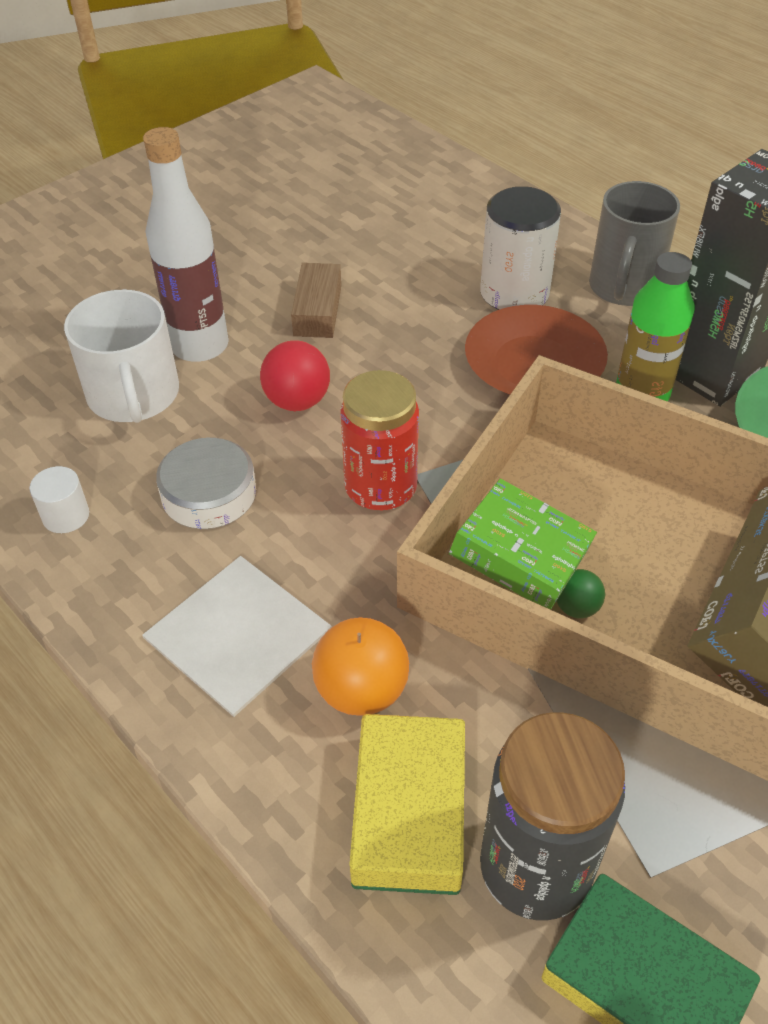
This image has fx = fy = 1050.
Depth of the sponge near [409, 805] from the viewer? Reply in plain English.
The sponge near [409, 805] appears at a camera distance of 71.3 cm.

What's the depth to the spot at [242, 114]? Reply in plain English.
By my estimate, the spot at [242, 114] is 137.0 cm from the camera.

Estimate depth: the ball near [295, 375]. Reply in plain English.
The distance between the camera and the ball near [295, 375] comes out to 96.4 cm.

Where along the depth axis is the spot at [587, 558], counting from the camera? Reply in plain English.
The range from the camera to the spot at [587, 558] is 89.2 cm.

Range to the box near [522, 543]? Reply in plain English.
The image puts the box near [522, 543] at a depth of 81.0 cm.

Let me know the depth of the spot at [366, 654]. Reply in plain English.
The range from the camera to the spot at [366, 654] is 75.8 cm.

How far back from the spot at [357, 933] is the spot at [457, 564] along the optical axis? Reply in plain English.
From the camera, the spot at [457, 564] is more distant than the spot at [357, 933] by 19.3 cm.

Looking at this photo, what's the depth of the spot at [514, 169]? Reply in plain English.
The estimated depth of the spot at [514, 169] from the camera is 247.3 cm.

